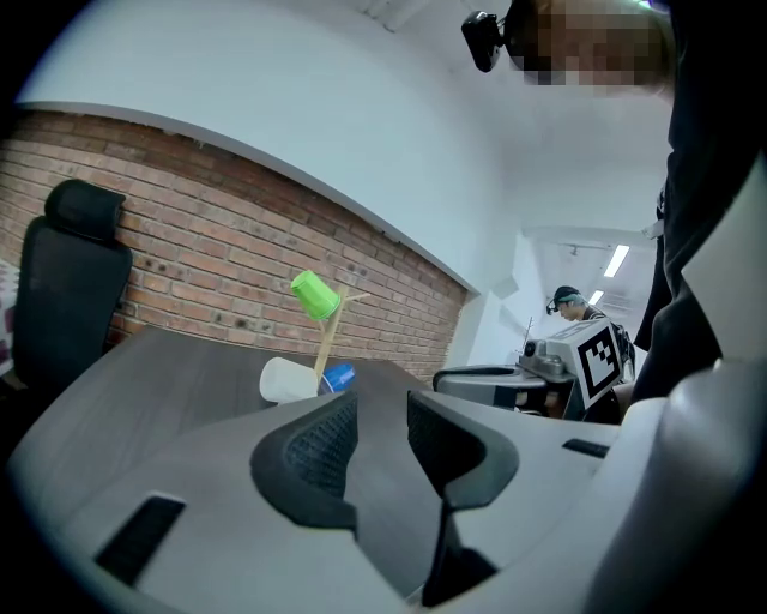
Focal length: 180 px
Of the blue cup at (337,378) and the green cup at (318,299), the camera is closer to the green cup.
The green cup at (318,299) is approximately 6 cm in width.
Judging from the image, the green cup at (318,299) is about 9 cm long.
Taking depth into account, the green cup at (318,299) and the blue cup at (337,378) are 20 cm apart.
